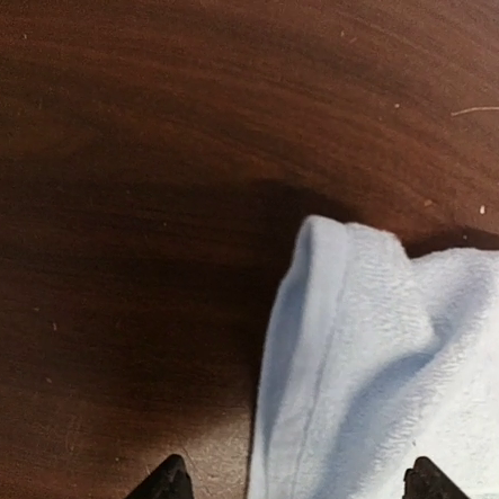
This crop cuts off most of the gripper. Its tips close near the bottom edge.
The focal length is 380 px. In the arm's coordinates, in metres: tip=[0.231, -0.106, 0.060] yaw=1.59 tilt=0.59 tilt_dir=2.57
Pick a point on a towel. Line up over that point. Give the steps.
Towel: at (493, 365)
Where the gripper would land: (253, 423)
Gap right in the picture: about 0.124 m
Gap up in the picture: about 0.014 m
Picture right, in the arm's axes = (cos(yaw), sin(yaw)) = (cos(1.59), sin(1.59)) = (-0.019, 1.000)
Picture up, in the arm's axes = (-sin(yaw), cos(yaw)) = (-1.000, -0.019)
Move = gap right * picture right + gap up * picture up = 0.124 * (-0.019, 1.000) + 0.014 * (-1.000, -0.019) = (-0.016, 0.124) m
Goal = tip + move = (0.231, -0.106) + (-0.016, 0.124) = (0.215, 0.018) m
Distance to move = sqrt((-0.016)^2 + 0.124^2) = 0.125 m
Lined up before moving (within 0.02 m)? 0.125 >= 0.02, so no
